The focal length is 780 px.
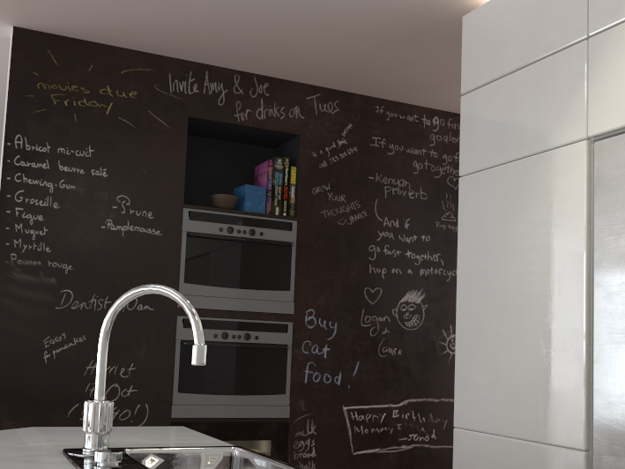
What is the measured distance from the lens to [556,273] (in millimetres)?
2401

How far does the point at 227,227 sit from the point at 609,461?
6.89 ft

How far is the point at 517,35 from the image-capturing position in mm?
2699

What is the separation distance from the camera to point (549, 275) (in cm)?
243

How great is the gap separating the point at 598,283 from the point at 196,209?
1990 mm

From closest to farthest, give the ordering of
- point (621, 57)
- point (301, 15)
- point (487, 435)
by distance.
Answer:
point (621, 57) → point (487, 435) → point (301, 15)

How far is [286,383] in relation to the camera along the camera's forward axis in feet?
12.3

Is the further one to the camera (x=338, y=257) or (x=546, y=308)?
(x=338, y=257)

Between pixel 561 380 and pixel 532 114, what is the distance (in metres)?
0.87

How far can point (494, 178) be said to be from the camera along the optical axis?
2.72 m

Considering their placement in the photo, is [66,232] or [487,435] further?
[66,232]

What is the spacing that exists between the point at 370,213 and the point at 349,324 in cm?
59

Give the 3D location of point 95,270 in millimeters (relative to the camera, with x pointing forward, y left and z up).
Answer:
(3441, 959, -158)

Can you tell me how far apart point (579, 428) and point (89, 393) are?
2.08 meters

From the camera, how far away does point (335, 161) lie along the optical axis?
403cm

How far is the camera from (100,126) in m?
3.53

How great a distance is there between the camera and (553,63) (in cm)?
252

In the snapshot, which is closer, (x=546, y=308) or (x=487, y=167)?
(x=546, y=308)

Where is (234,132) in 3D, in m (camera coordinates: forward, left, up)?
(3.97, 0.39, 0.51)

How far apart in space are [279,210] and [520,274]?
1601mm

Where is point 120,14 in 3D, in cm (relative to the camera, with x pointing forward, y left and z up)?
(326, 79, 90)

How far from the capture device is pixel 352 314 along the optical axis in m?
3.97

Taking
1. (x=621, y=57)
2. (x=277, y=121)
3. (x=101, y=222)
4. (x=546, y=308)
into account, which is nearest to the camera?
(x=621, y=57)
